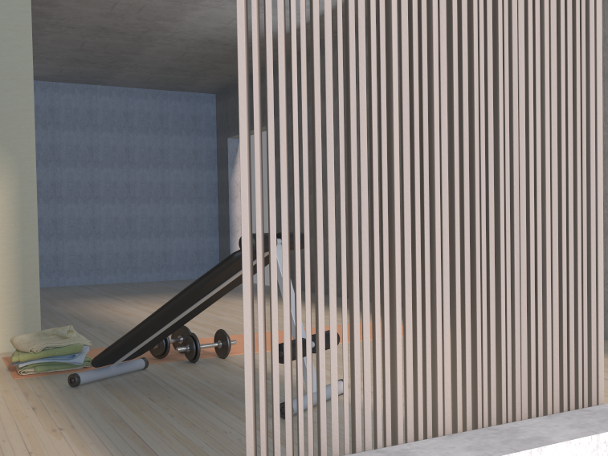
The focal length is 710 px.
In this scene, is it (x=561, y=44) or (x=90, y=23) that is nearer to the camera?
(x=561, y=44)

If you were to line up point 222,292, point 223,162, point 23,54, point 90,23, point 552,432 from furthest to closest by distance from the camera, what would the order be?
point 223,162 > point 90,23 > point 23,54 > point 222,292 > point 552,432

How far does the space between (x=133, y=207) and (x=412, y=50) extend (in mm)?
8921

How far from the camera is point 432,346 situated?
5.80ft

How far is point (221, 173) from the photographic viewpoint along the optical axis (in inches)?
419

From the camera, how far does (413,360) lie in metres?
1.76

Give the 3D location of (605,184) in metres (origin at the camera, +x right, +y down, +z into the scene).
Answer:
(1.93, -0.28, 4.54)

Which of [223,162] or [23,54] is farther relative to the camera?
[223,162]

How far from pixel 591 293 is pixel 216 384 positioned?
206 cm

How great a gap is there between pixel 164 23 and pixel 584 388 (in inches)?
237

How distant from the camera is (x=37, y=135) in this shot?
9.63 meters

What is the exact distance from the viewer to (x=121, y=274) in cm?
1013

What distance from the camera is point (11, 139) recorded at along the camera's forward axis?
4590mm

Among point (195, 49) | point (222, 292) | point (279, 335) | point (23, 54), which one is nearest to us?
point (222, 292)

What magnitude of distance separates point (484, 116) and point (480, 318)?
526mm

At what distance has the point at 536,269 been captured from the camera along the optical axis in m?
1.90

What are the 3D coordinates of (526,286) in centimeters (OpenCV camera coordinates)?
(59, 15, 187)

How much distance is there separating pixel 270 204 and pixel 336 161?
611cm

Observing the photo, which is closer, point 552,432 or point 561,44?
point 552,432

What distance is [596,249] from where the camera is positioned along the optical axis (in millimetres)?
2013

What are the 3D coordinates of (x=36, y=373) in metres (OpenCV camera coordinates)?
(-1.44, 0.79, 3.86)

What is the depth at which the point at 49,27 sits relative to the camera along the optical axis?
7.12 m

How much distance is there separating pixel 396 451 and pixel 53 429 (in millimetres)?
1701
